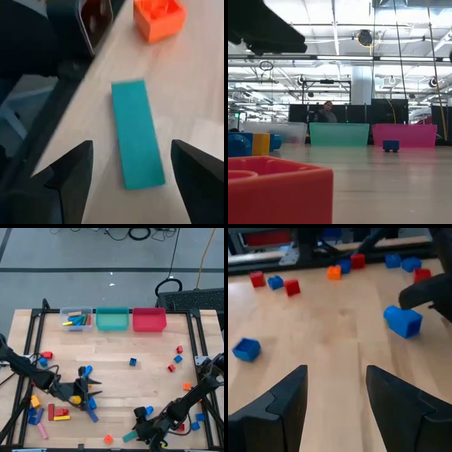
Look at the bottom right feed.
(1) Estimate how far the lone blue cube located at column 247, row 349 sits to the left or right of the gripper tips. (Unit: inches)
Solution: 4.9 inches left
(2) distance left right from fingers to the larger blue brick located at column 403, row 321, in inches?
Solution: 4.7 inches right
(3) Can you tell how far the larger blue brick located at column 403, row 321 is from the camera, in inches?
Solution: 12.0 inches
